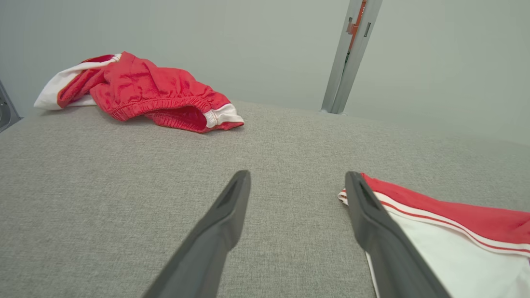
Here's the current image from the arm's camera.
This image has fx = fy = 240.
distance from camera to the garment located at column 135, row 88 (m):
0.299
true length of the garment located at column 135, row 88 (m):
0.246
